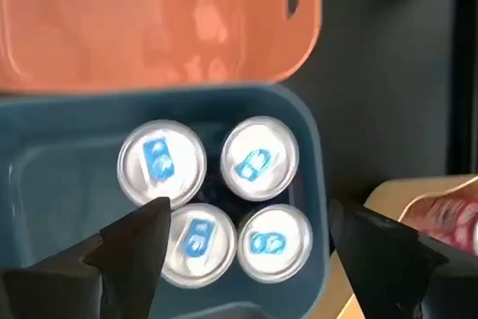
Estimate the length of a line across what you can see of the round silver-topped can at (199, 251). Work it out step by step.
True span: about 5.3 cm
Opposite edges: (193, 288), (208, 205)
Span in the image = sqrt((208 - 193)^2 + (288 - 205)^2) = 84 px
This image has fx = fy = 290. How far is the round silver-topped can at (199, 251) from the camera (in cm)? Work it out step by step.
Depth = focal length * true span / span in the image = 290 * 5.3 / 84 = 18.3 cm
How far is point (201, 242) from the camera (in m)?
0.178
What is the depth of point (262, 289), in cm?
25.5
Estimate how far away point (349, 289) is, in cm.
28.6
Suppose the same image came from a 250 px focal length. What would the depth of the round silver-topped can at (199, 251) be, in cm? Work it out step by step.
Depth = focal length * true span / span in the image = 250 * 5.3 / 84 = 15.8 cm
